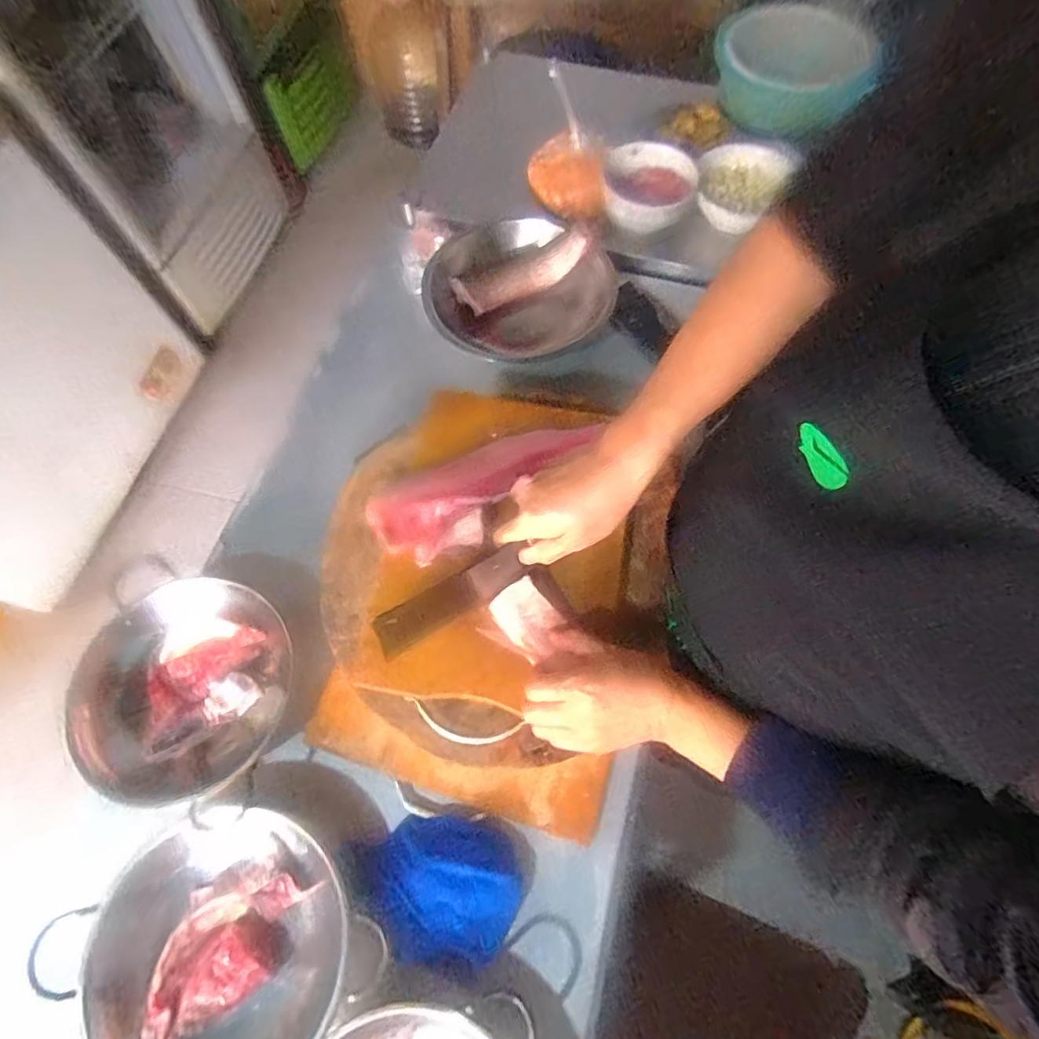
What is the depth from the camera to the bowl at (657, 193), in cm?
85.2
